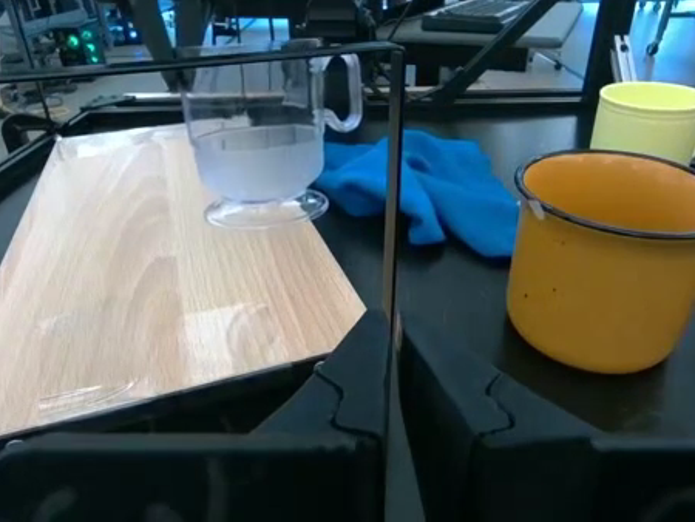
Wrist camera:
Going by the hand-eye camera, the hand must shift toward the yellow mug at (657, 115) up.
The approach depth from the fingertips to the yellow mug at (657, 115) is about 32.9 cm.
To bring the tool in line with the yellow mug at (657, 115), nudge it right.
